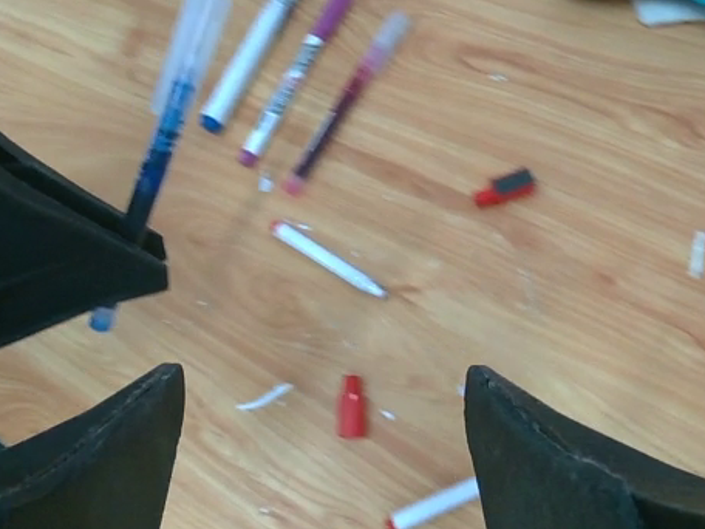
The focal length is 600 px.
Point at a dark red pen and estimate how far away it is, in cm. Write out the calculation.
Location: (396, 25)
Endpoints: (289, 191), (403, 14)
Size in pixels = √((403 − 289)² + (191 − 14)²) = 211 px
Physical size ≈ 14.1 cm
Depth = focal length × physical size / size in pixels = 600 × 14.1 / 211 = 40.1 cm
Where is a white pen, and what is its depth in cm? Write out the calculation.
Location: (282, 229)
Endpoints: (272, 223), (384, 298)
Size in pixels = √((384 − 272)² + (298 − 223)²) = 135 px
Physical size ≈ 8.4 cm
Depth = focal length × physical size / size in pixels = 600 × 8.4 / 135 = 37.3 cm
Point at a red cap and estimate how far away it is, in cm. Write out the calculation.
Location: (351, 399)
Endpoints: (352, 375), (352, 438)
Size in pixels = 438 − 375 = 63 px
Physical size ≈ 3.4 cm
Depth = focal length × physical size / size in pixels = 600 × 3.4 / 63 = 32.4 cm
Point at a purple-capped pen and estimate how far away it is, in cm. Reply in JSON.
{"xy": [340, 0], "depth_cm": 40.5}
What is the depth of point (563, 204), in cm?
34.2
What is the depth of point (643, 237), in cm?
32.7
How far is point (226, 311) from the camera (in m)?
0.37
